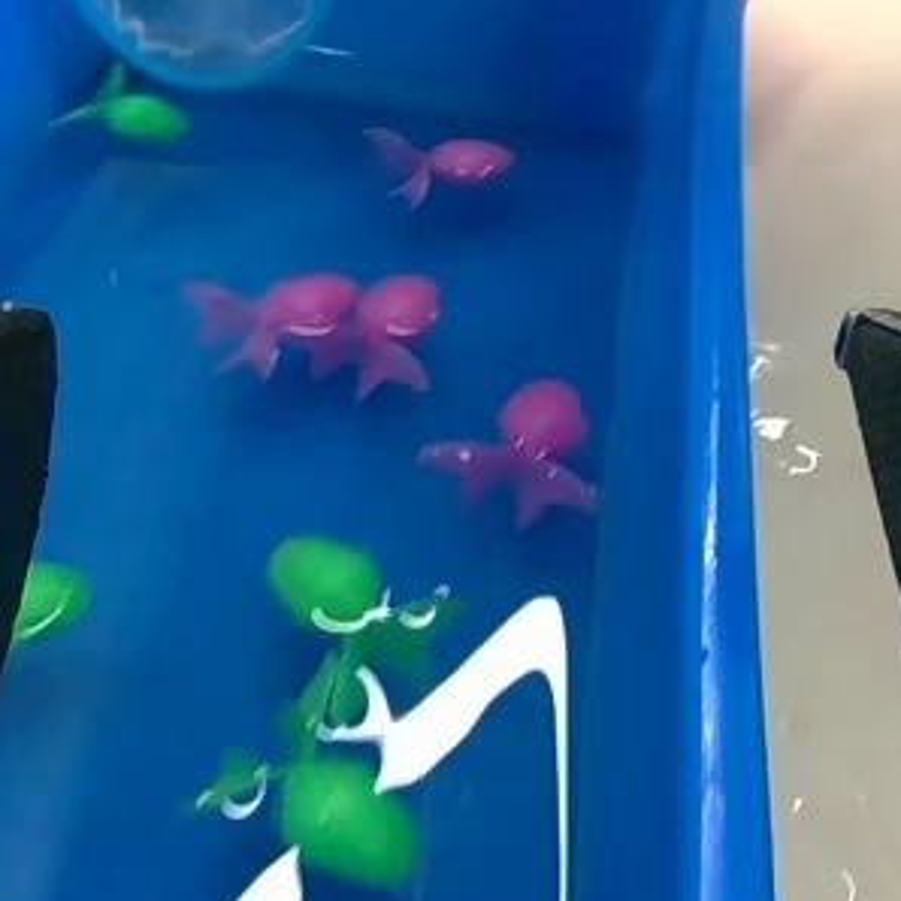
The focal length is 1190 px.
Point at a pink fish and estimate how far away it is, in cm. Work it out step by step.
Location: (303, 309)
Edge pixels: (200, 331), (339, 321)
Size in the image = √((339 - 200)² + (331 - 321)²) = 139 px
Physical size ≈ 3.2 cm
Distance from the camera = focal length × physical size / size in the image = 1190 × 3.2 / 139 = 27.4 cm
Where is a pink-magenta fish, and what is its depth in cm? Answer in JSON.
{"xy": [397, 309], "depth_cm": 27.2}
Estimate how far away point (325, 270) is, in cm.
28.8
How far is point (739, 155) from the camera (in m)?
0.22
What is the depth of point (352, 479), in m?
0.24
